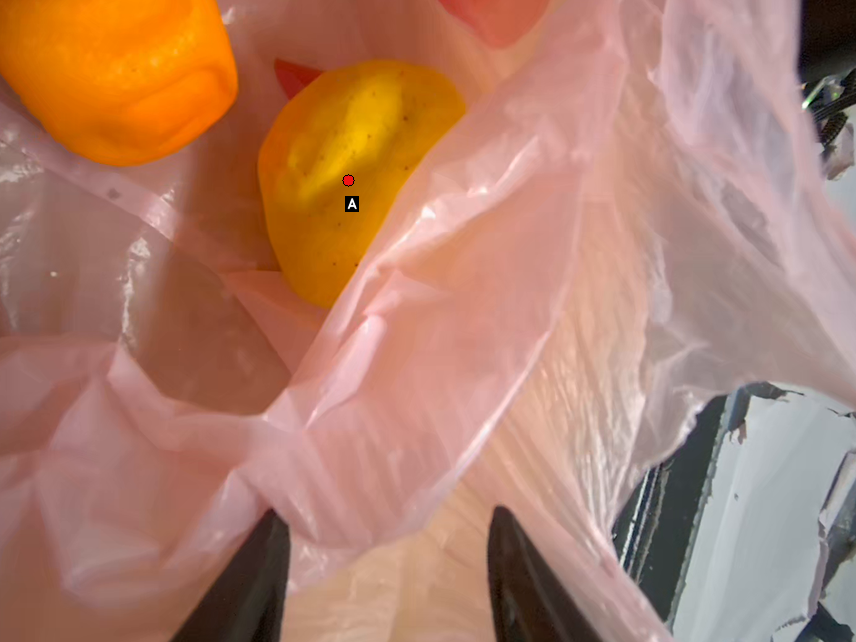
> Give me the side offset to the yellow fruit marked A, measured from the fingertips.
0.8 cm to the left
